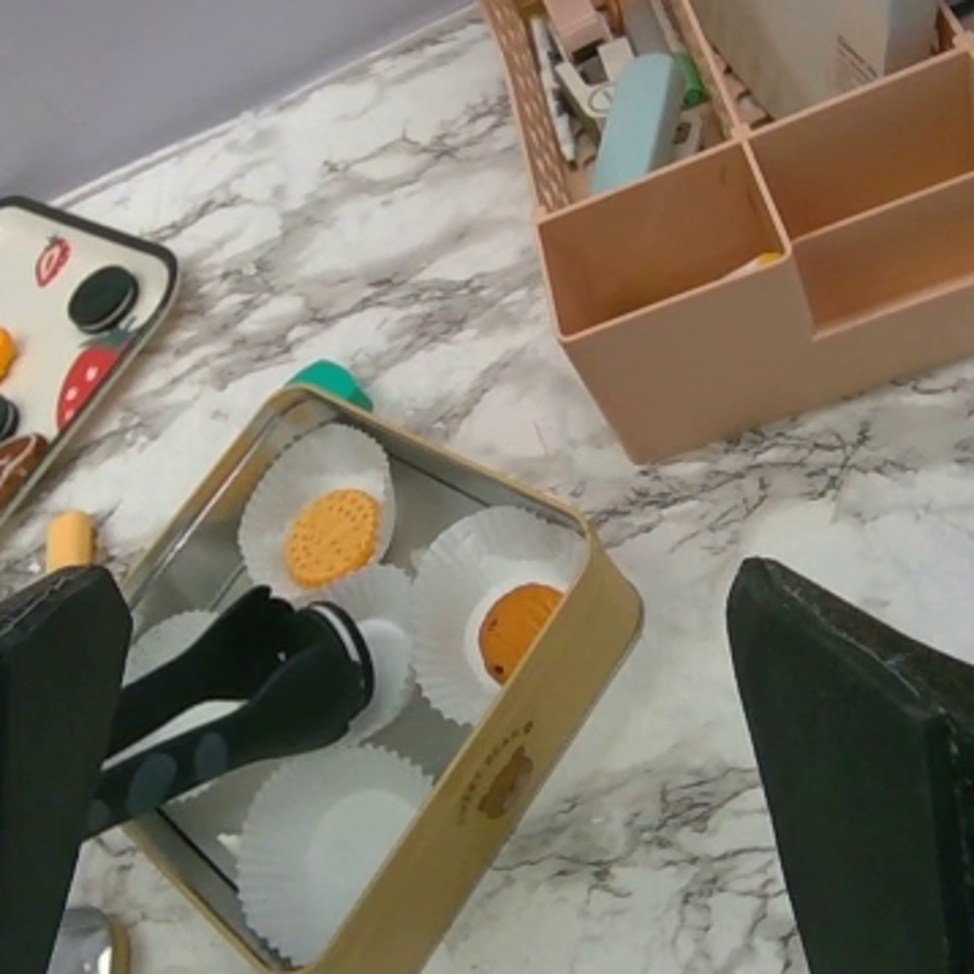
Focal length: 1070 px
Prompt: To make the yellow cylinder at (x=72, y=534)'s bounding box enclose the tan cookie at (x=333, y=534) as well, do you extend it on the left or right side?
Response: right

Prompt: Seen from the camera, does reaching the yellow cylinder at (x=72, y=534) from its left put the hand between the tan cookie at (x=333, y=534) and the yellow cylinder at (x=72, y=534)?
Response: no

